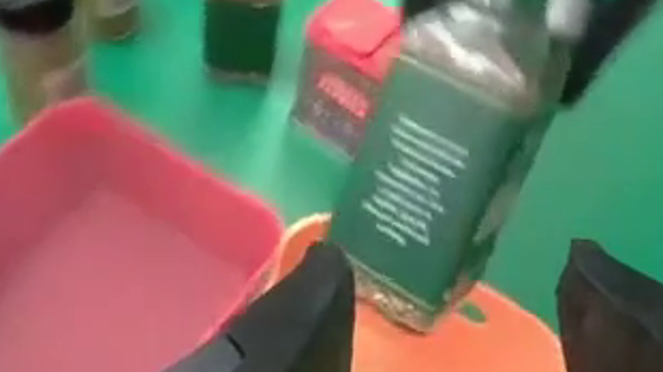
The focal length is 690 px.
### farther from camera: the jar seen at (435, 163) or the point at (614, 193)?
point at (614, 193)

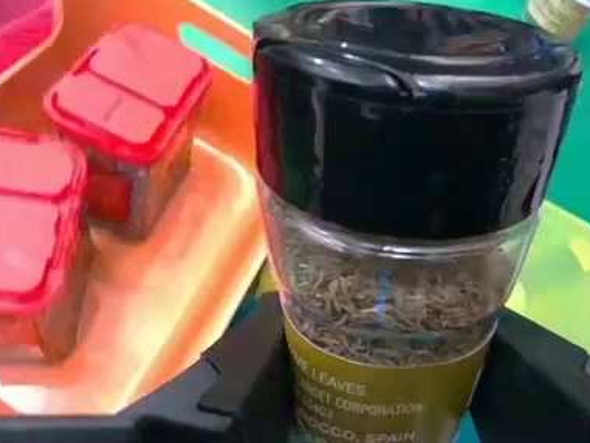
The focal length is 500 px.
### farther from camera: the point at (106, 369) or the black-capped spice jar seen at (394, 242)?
point at (106, 369)

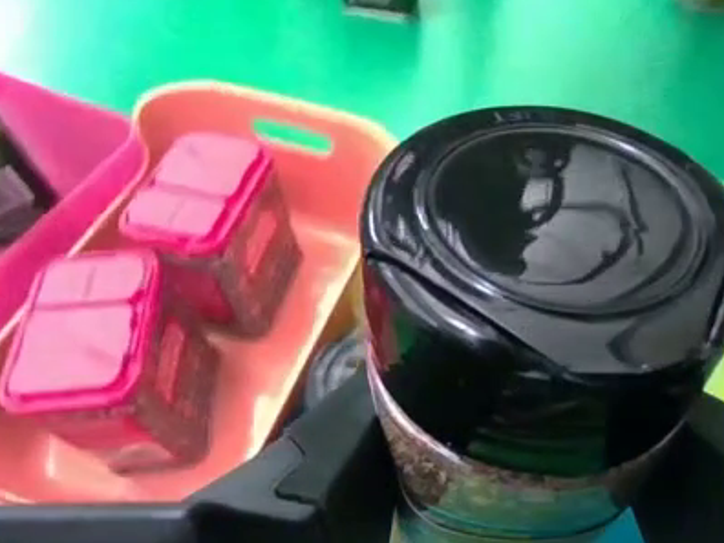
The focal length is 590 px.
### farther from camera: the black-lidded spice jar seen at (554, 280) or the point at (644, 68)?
point at (644, 68)

